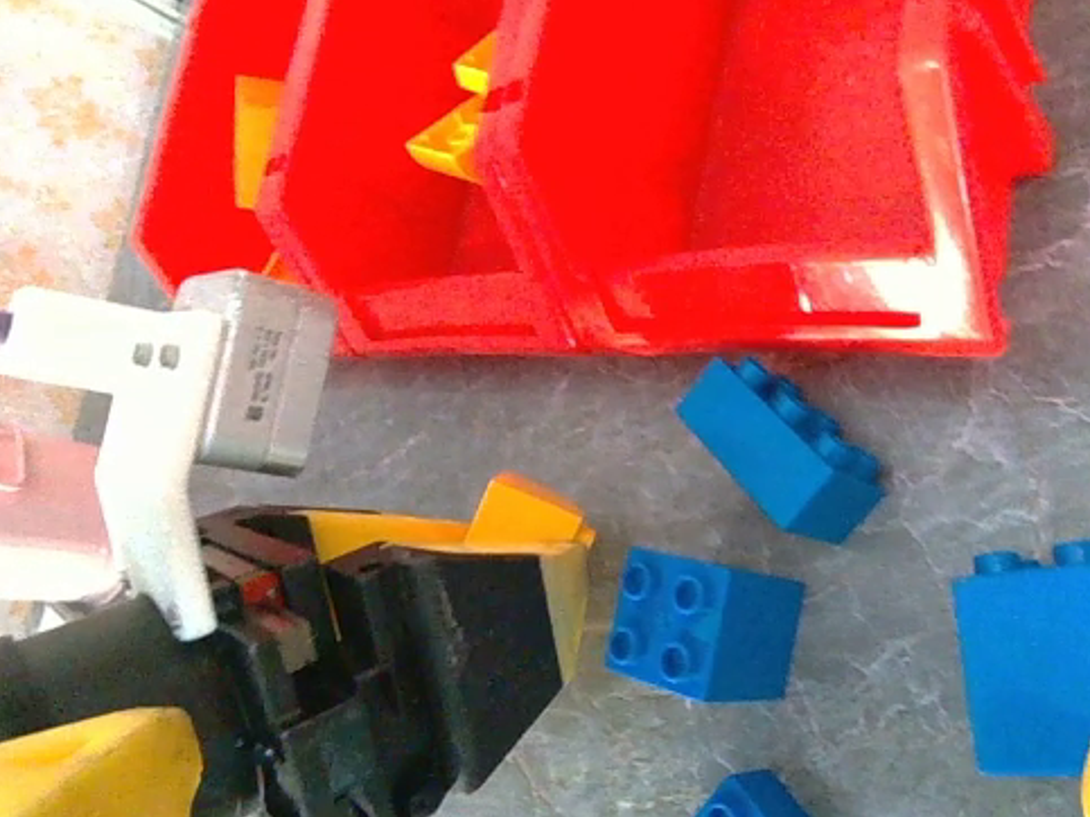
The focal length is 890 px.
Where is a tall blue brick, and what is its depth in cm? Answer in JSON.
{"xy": [705, 630], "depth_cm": 20.8}
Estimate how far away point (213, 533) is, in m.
0.23
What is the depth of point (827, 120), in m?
0.26
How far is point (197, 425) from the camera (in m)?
0.18
